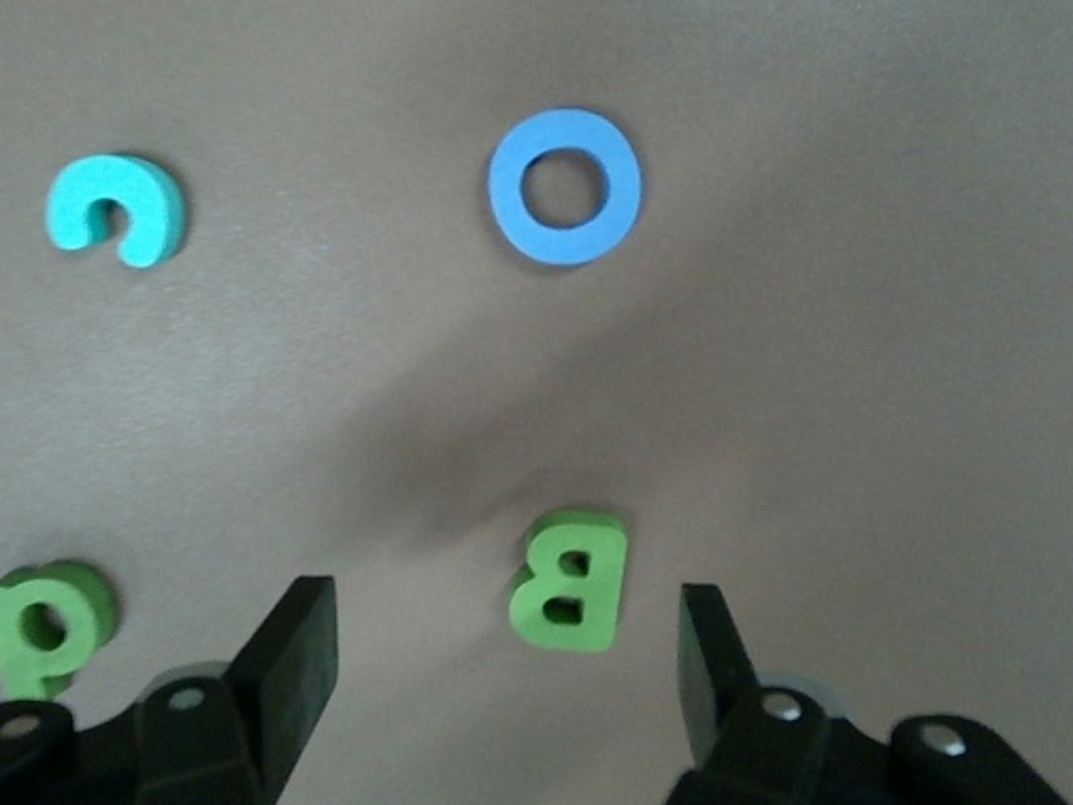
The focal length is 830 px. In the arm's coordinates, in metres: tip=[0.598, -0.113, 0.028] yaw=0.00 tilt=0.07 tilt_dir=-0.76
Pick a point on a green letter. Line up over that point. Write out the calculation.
Green letter: at (563, 605)
Where the gripper would land: (507, 577)
Error right in the image ~ 0.012 m
Error up in the image ~ -0.008 m
Image right, in the arm's axes = (cos(yaw), sin(yaw)) = (cos(0.00), sin(0.00)) = (1.000, 0.000)
Image up, in the arm's axes = (-sin(yaw), cos(yaw)) = (0.000, 1.000)
Move = error right * image right + error up * image up = 0.012 * (1.000, 0.000) + (-0.008) * (0.000, 1.000) = (0.012, -0.008) m
New position = tip + move = (0.598, -0.113) + (0.012, -0.008) = (0.610, -0.121) m
Length of the move = sqrt(0.012**2 + (-0.008)**2) = 0.014 m
Already lined up (within 0.02 m)? 0.014 < 0.02, so yes
